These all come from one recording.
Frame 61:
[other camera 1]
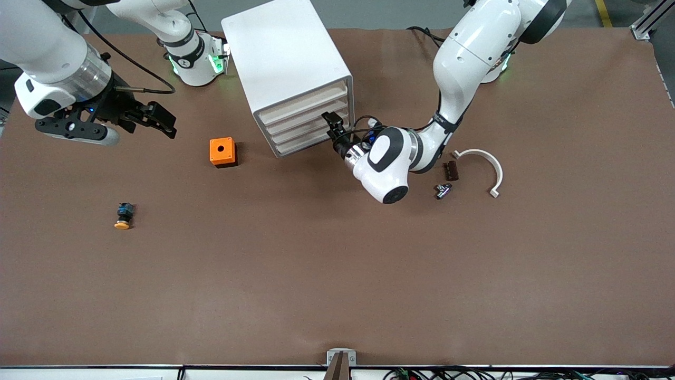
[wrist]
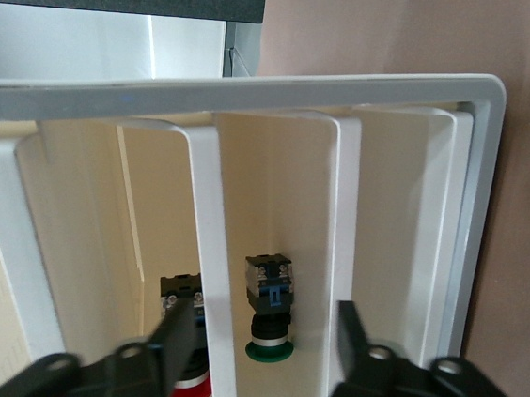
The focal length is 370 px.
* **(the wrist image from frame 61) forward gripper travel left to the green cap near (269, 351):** 11.7 centimetres
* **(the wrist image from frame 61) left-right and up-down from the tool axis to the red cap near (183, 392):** left by 5.6 centimetres and down by 7.3 centimetres
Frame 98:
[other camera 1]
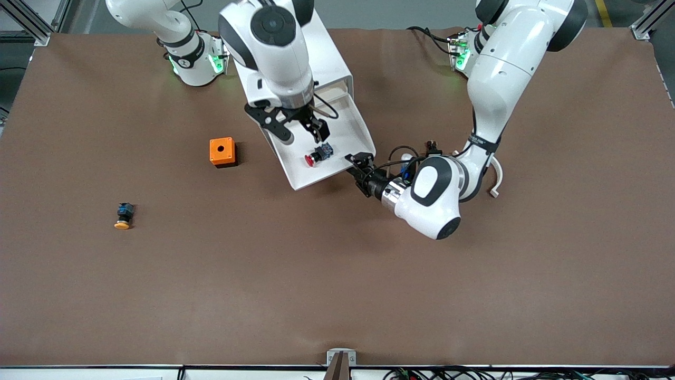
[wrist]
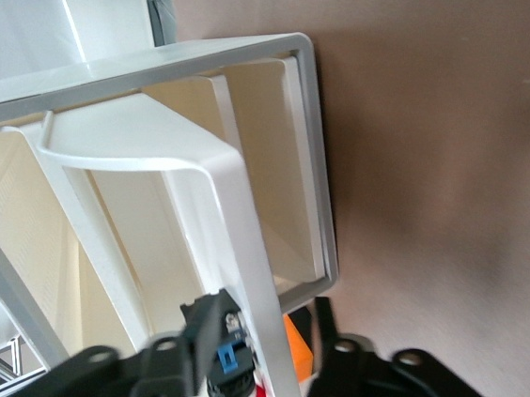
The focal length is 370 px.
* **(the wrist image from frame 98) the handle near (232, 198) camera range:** 12.1 centimetres
